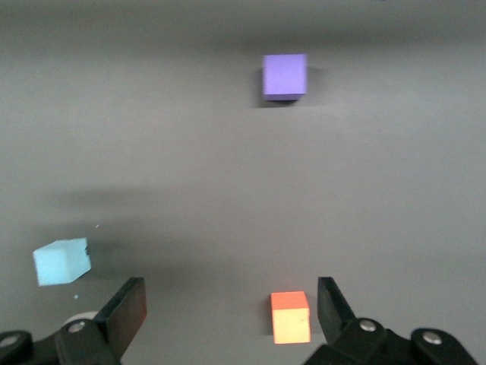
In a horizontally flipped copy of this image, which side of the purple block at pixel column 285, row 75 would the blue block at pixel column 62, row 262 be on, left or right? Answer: Right
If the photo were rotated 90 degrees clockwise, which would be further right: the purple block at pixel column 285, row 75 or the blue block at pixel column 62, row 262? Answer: The purple block
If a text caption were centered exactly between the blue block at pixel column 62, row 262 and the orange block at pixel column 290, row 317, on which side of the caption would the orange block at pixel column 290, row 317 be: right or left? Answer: Right
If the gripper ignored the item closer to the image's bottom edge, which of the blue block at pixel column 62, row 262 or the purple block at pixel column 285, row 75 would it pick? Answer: The purple block
